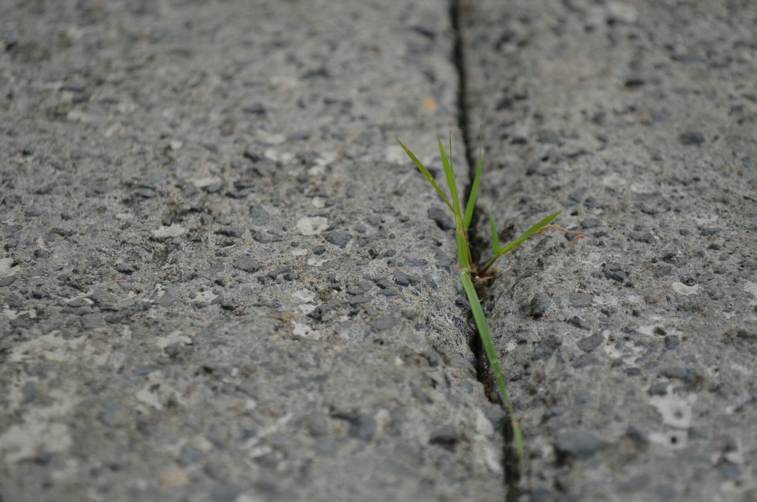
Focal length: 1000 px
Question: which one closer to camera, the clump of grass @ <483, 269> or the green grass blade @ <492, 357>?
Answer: Looks like the green grass blade.

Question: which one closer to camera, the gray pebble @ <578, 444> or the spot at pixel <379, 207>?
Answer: Looks like the gray pebble @ <578, 444>.

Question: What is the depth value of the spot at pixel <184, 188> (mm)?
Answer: Somewhere near 292 mm.

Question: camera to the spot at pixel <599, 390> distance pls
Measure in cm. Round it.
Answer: 24 cm.

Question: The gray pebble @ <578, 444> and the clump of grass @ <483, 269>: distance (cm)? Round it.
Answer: I'd say 7 cm.

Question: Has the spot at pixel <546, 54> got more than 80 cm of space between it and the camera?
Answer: No.

